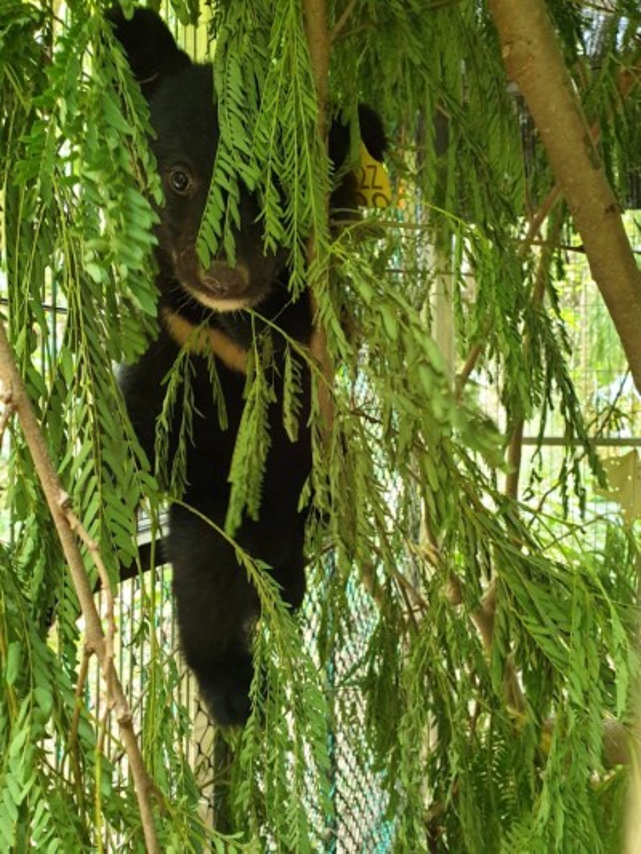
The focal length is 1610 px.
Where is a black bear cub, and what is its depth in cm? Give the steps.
Pixel: (231, 342)
Endpoints: (154, 15), (241, 721)
Span in the image = √((241 − 154)² + (721 − 15)²) = 711 px
True span ≈ 55.8 cm
Depth = focal length × true span ÷ span in the image = 1610 × 55.8 ÷ 711 = 126.4 cm
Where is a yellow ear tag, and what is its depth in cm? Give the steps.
Pixel: (372, 181)
Endpoints: (362, 143), (377, 207)
Span in the image = √((377 − 362)² + (207 − 143)²) = 66 px
True span ≈ 4.3 cm
Depth = focal length × true span ÷ span in the image = 1610 × 4.3 ÷ 66 = 104.9 cm
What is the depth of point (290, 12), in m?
0.866
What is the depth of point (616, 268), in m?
0.989
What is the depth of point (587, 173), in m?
0.968
